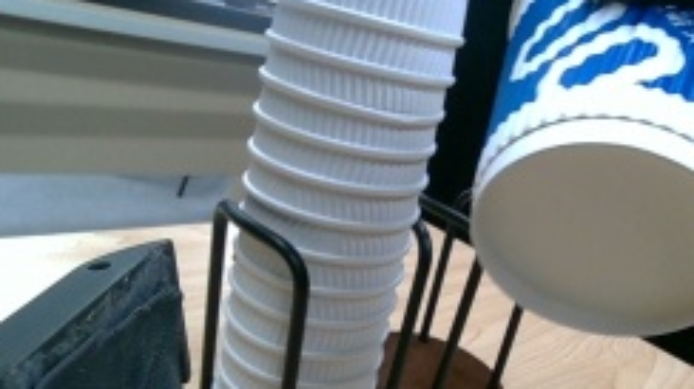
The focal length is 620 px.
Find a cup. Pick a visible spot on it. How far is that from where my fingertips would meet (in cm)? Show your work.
Where the fingertips would meet: at (481, 264), depth ≈ 11.2 cm
Cup: at (624, 157), depth ≈ 10.9 cm
Forward = object depth - fingertip depth = 10.9 - 11.2 = -0.3 cm
Right of the fingertips ≈ 2.5 cm
Down from the fingertips ≈ -1.9 cm
Distance = sqrt(forward^2 + right^2 + down^2) = sqrt((-0.3)^2 + 2.5^2 + (-1.9)^2) = 3.2 cm
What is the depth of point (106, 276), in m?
0.076
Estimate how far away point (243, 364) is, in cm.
27.3
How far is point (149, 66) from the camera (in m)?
1.503
